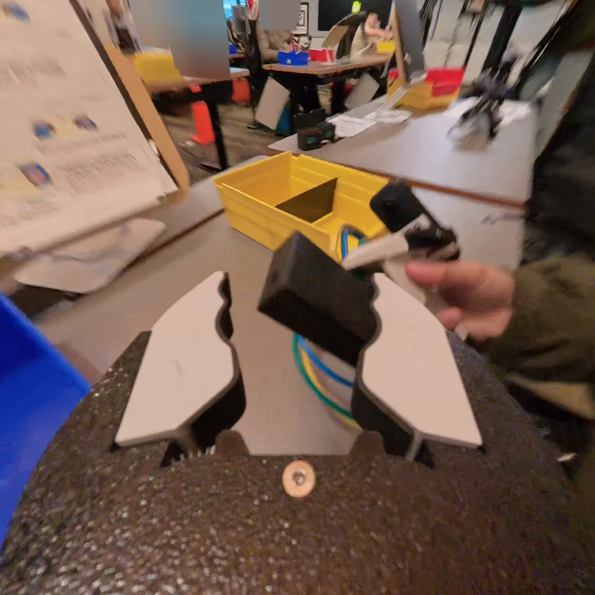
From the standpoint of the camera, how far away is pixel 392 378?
73mm

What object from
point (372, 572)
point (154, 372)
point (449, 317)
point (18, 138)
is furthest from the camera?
point (18, 138)

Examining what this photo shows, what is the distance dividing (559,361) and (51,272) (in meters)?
0.713

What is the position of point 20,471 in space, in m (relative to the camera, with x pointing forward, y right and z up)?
(0.265, -0.269, -0.169)

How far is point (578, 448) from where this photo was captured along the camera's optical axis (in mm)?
264

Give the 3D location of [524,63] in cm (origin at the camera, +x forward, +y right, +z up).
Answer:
(220.3, 191.9, 197.2)

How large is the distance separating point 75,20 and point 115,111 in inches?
4.41

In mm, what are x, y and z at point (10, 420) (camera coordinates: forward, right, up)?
(299, -315, -135)

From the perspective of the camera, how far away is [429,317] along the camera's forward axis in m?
0.094

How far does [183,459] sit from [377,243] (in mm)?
177

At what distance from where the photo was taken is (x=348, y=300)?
153mm

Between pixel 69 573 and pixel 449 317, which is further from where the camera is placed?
pixel 449 317

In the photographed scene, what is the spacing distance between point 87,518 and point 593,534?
13.09 inches

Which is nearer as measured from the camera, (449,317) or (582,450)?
(449,317)

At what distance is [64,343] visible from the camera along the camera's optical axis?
1.219 feet

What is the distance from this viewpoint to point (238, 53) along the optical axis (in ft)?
12.404

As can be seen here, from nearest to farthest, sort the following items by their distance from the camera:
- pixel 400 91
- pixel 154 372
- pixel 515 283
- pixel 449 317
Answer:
pixel 154 372 → pixel 449 317 → pixel 515 283 → pixel 400 91

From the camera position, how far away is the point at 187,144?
318.3 cm

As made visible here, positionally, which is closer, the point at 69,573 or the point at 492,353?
the point at 69,573

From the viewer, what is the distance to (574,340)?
0.231 meters

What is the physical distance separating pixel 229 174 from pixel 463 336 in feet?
1.581

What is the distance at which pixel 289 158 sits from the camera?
606 millimetres

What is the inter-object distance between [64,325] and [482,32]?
23.145 ft
